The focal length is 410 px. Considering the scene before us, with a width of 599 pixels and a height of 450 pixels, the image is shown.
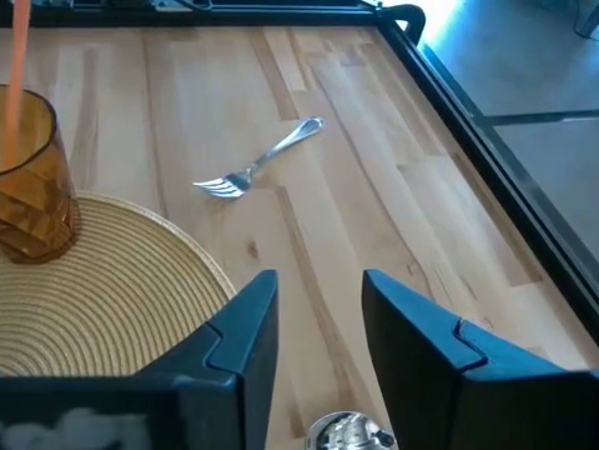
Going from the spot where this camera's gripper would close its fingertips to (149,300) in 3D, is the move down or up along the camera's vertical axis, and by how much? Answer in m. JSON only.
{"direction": "down", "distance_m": 0.041}

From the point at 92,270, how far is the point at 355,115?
334 mm

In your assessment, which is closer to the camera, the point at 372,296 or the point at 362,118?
the point at 372,296

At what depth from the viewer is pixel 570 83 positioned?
7.428 ft

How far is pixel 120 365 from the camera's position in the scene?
28.3 cm

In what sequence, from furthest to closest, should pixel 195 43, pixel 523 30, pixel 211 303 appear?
pixel 523 30, pixel 195 43, pixel 211 303

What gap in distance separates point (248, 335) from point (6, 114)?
0.947ft

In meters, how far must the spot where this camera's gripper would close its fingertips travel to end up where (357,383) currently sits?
0.22

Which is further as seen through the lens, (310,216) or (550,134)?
(550,134)

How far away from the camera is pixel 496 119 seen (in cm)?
195.7

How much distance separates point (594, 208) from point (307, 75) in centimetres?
168.8

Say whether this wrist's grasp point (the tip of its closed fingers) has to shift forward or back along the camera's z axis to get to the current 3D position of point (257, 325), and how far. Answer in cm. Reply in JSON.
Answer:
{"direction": "back", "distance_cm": 3.6}

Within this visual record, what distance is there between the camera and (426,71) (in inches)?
21.77

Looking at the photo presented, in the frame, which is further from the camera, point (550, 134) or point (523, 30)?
point (523, 30)

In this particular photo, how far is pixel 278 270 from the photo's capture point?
1.154ft

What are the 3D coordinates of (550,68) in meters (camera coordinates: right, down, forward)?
(1.428, -0.890, 2.332)

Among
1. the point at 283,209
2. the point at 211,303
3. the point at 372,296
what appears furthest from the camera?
the point at 283,209

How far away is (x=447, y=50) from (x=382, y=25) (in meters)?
1.89

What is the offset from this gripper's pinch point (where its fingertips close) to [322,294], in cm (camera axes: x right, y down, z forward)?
(1.1, 4.0, 23.5)

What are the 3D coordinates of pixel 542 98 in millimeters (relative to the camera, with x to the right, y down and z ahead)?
(1258, -657, 2130)

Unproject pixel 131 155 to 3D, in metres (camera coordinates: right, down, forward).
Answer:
(-0.167, -0.069, 0.400)

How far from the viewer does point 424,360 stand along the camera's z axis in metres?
0.07

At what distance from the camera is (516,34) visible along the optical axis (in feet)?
8.23

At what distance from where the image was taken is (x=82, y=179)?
0.37 m

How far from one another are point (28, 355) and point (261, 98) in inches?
13.74

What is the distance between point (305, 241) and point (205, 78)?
0.26m

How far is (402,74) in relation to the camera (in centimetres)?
56.4
